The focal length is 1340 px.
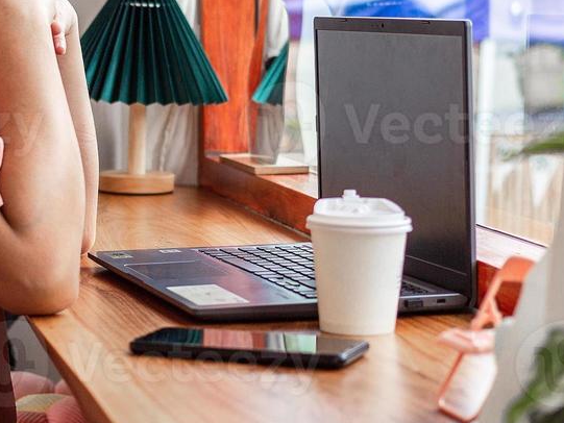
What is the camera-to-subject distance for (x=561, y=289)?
85 centimetres

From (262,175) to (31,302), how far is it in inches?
35.6

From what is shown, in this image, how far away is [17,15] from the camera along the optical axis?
122 centimetres

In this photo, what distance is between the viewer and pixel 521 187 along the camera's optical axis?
1609 millimetres

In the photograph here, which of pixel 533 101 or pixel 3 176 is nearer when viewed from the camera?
pixel 3 176

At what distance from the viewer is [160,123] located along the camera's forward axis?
2.31 metres

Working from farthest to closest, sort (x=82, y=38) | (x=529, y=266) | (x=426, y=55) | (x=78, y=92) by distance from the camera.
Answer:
(x=82, y=38) > (x=78, y=92) > (x=426, y=55) > (x=529, y=266)

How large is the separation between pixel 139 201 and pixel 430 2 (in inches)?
22.2

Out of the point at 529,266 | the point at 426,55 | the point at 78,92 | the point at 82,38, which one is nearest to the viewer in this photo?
the point at 529,266

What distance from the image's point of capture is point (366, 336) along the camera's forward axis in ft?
3.63

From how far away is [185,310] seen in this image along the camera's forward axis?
1189 mm

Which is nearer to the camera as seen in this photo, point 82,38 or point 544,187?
point 544,187

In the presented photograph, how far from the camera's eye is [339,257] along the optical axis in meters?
1.09

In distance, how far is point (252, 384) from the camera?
0.95 meters

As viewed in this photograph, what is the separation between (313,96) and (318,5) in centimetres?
17

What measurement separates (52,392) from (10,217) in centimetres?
81

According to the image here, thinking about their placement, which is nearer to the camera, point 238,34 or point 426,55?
point 426,55

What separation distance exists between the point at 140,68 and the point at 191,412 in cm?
130

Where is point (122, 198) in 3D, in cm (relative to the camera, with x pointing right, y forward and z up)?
(-26, 216, 2)

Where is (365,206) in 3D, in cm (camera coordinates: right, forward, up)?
(7, 109, 0)

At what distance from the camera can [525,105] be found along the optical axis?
1682mm

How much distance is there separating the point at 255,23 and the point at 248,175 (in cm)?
40

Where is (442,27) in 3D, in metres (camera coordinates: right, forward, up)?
(0.14, 1.21, 0.16)
